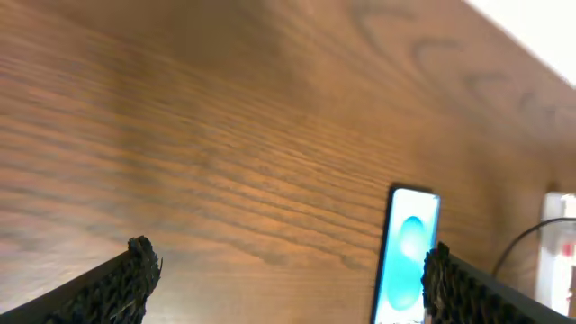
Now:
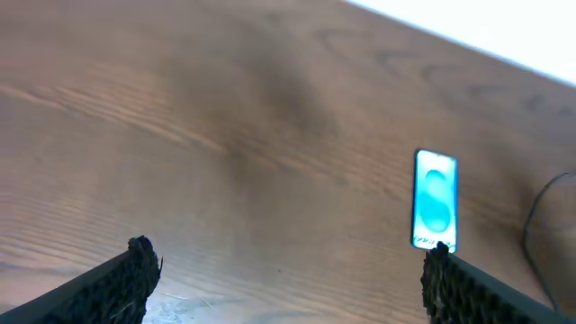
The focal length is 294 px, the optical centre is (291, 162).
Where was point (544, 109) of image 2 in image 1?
[533, 109]
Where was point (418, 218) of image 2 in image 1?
[384, 289]
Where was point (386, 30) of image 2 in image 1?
out of view
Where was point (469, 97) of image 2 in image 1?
[464, 93]
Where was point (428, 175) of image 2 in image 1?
[404, 225]
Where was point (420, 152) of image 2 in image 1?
[398, 191]
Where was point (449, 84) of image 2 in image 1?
[444, 70]
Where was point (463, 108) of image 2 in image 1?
[455, 110]
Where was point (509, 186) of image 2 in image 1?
[486, 218]
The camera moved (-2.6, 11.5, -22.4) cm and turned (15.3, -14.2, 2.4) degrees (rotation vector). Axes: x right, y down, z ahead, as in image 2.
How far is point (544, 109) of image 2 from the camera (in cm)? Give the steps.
Same point in image 1: (533, 109)
Lens distortion: small
Without the rotation = (533, 109) rotated by (-15.3, 14.2, -2.4) degrees = (681, 170)
Shift in x = 681 − 544 = 137 px
Pixels from centre = 681 − 291 = 390 px
Depth = (focal length × move right − pixels from centre × move ahead) ÷ shift = (294 × (-2.6) − 390 × (-22.4)) ÷ 137 = (-764.4 − (-8736)) ÷ 137 = 7971.6 ÷ 137 = 58.2 cm
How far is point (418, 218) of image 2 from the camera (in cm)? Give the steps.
Same point in image 1: (384, 289)
Lens distortion: small
Without the rotation = (384, 289) rotated by (-15.3, 14.2, -2.4) degrees = (511, 418)
Shift in y = 418 − 218 = 200 px
Pixels from centre = 418 − 162 = 256 px
Depth = (focal length × move down − pixels from centre × move ahead) ÷ shift = (294 × 11.5 − 256 × (-22.4)) ÷ 200 = (3381 − (-5734.4)) ÷ 200 = 9115.4 ÷ 200 = 45.6 cm
